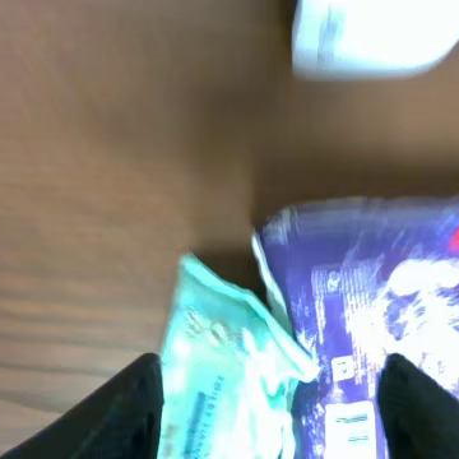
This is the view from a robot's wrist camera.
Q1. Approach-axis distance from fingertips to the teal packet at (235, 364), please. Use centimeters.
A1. Roughly 6.4 cm.

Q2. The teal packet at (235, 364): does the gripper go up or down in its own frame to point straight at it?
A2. You'd move down.

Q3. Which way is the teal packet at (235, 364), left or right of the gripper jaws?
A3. Left, I think.

